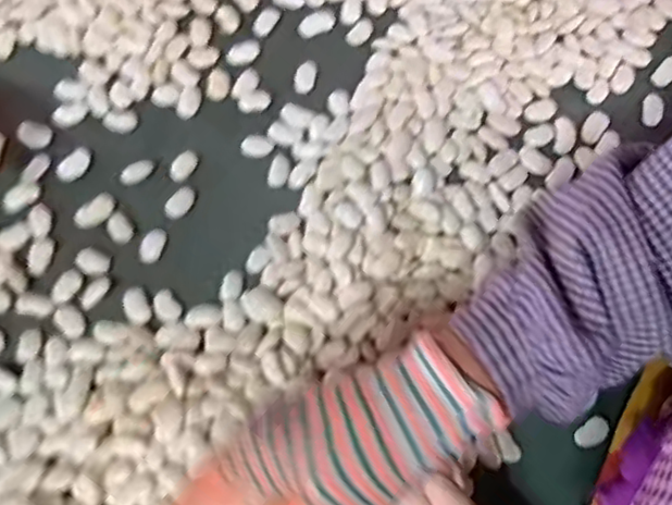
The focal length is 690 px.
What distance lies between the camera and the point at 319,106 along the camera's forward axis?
0.484 metres

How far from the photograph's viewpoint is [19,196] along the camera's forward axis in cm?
50.3

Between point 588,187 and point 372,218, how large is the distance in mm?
167

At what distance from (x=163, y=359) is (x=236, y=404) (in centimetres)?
5.7

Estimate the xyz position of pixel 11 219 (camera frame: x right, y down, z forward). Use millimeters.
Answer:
(-207, -23, 500)

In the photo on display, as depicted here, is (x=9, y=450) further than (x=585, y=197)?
Yes

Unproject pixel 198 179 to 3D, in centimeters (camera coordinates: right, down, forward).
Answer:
(-8.9, -5.1, 49.1)

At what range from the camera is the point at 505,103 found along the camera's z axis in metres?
0.454

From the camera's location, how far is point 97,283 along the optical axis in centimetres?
48.2

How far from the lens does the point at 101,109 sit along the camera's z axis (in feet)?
1.661

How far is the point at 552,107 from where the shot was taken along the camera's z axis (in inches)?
17.83

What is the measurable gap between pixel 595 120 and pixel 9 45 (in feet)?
1.350

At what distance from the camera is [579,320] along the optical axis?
29.0 cm

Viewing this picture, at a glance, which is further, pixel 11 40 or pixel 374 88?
pixel 11 40

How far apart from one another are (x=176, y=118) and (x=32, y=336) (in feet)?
0.547

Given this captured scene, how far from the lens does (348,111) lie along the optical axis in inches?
18.80

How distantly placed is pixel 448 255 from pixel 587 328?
0.522 feet

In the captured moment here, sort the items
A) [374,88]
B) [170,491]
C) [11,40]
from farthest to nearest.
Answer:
[11,40], [374,88], [170,491]

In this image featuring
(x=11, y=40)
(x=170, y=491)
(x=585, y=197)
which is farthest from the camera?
(x=11, y=40)

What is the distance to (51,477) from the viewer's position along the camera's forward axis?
1.496 ft

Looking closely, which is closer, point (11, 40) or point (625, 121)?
point (625, 121)

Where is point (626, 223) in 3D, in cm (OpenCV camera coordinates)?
(12.8, -1.3, 28.5)

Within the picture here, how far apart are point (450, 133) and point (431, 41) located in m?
0.067
